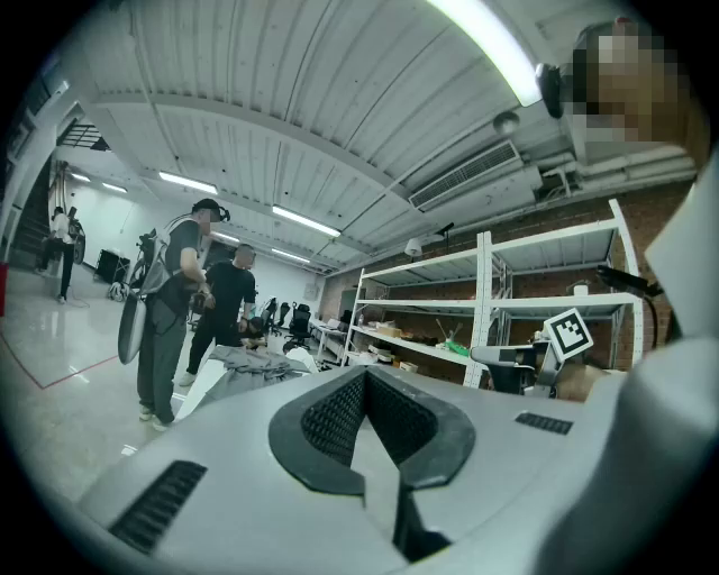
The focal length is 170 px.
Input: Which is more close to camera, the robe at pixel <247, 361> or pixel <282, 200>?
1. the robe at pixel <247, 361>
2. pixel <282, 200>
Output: 1. the robe at pixel <247, 361>
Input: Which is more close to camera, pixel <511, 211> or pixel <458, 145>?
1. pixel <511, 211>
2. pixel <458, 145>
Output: 2. pixel <458, 145>
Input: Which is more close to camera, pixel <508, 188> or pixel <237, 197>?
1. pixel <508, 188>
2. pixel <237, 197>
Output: 1. pixel <508, 188>
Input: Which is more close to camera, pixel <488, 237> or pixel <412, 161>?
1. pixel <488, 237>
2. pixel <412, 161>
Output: 1. pixel <488, 237>
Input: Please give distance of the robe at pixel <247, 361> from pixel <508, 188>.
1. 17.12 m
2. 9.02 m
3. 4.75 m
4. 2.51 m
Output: 4. 2.51 m
